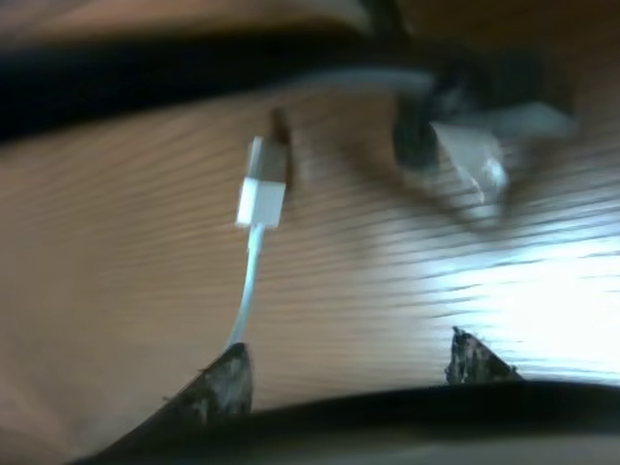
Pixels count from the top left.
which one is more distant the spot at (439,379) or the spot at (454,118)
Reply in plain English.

Checking the spot at (439,379) against the spot at (454,118), the farther from the camera turns out to be the spot at (439,379).

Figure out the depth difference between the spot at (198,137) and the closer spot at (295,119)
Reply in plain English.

Depth-wise, the spot at (198,137) exceeds the spot at (295,119) by 2.1 cm.

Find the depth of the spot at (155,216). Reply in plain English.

The spot at (155,216) sits 17.4 cm from the camera.

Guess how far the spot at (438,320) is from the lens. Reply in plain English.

The spot at (438,320) appears at a camera distance of 13.4 cm.

